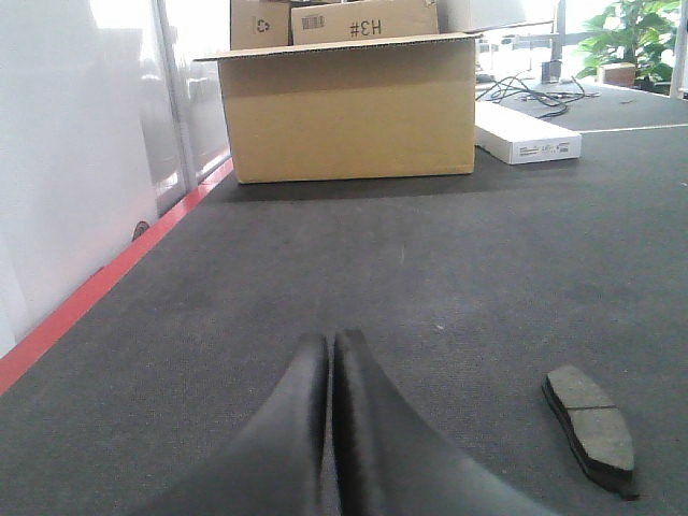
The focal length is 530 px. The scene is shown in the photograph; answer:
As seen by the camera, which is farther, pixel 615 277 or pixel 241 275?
pixel 241 275

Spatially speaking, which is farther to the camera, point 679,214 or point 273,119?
point 273,119

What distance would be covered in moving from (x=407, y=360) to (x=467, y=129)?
617mm

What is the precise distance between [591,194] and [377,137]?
0.368 meters

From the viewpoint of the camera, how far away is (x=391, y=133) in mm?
967

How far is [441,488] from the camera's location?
0.216 ft

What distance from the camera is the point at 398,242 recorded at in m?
0.695

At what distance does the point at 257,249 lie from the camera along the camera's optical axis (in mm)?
712

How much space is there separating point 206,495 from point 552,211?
0.774m

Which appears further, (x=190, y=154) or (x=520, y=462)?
(x=190, y=154)

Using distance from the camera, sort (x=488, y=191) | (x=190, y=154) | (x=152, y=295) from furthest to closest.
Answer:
(x=190, y=154) → (x=488, y=191) → (x=152, y=295)

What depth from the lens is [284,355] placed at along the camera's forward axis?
0.462 m

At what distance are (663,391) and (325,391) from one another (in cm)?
37.6

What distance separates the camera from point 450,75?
3.008ft

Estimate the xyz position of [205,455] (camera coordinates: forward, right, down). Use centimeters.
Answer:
(35.7, -8.3, 14.7)

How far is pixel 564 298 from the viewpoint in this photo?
51.8 cm

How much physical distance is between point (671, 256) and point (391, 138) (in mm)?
506

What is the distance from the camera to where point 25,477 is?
0.351 meters

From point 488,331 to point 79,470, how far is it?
0.336 metres

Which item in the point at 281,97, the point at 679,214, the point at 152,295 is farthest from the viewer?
the point at 281,97

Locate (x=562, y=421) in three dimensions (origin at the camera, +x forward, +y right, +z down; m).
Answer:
(0.353, 0.154, 0.123)

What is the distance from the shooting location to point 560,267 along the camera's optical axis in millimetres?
586

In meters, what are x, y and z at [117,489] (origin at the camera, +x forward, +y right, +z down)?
(0.336, -0.133, 0.160)
